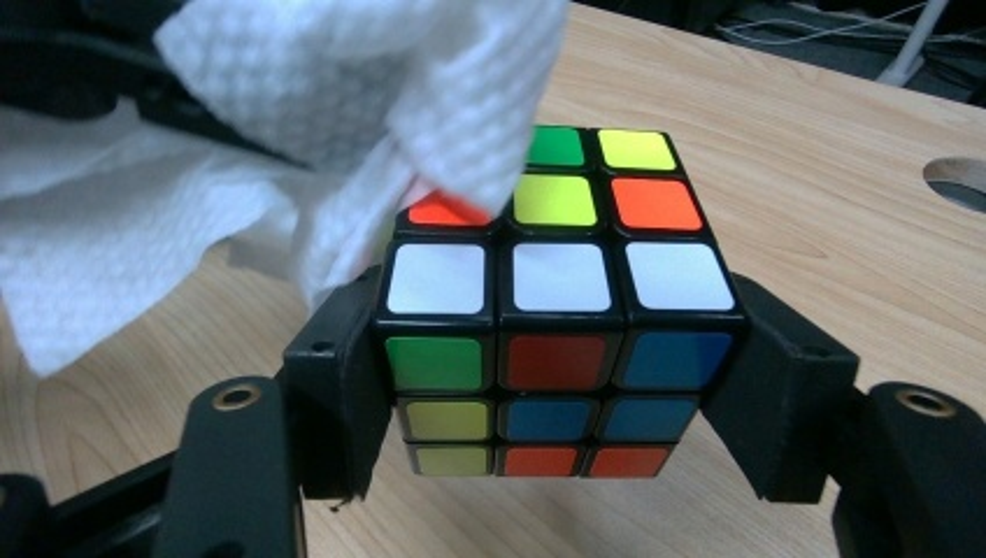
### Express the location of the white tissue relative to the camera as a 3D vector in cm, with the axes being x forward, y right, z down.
(7.3, -1.5, -2.7)

